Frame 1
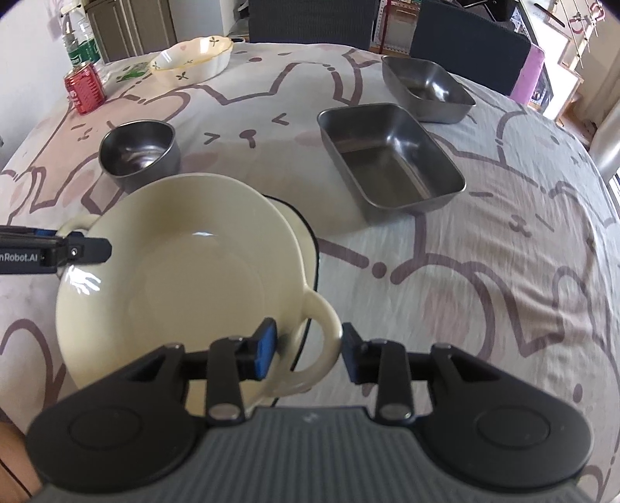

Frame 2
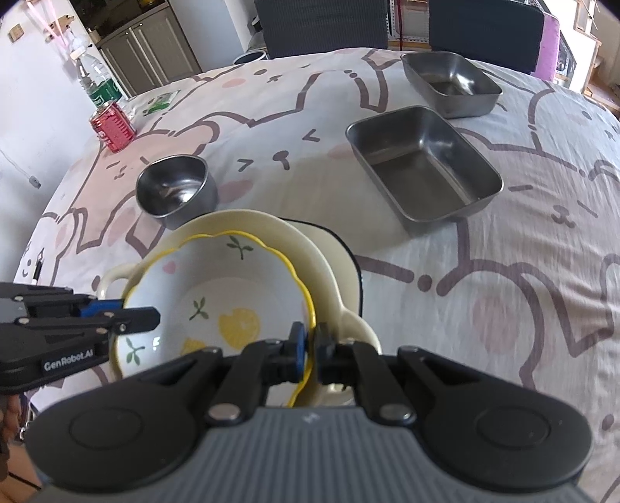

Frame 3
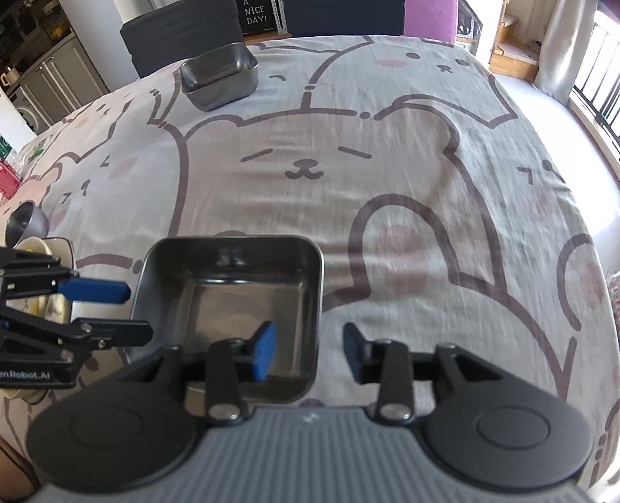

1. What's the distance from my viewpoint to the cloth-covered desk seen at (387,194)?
~252 millimeters
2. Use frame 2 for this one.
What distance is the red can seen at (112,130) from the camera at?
~401 millimeters
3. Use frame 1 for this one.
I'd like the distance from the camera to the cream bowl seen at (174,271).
~185 millimeters
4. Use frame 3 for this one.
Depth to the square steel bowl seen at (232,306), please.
~200 millimeters
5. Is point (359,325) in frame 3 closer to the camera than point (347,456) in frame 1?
no
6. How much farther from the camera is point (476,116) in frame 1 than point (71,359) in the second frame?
256 millimeters
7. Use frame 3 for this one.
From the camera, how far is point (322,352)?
~196 millimeters
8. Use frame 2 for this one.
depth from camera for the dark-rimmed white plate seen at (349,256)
~200 millimeters
